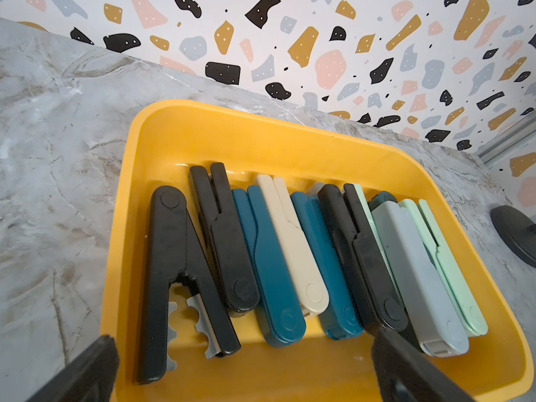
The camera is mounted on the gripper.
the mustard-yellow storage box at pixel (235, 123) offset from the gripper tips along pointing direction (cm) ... 18.8
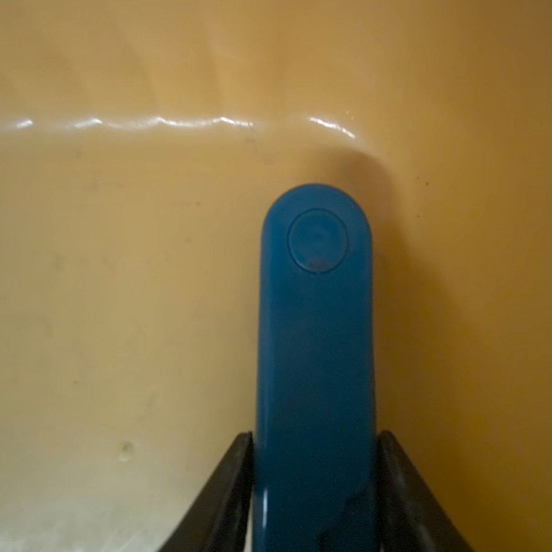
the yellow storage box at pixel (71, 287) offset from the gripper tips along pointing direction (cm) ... 2.6
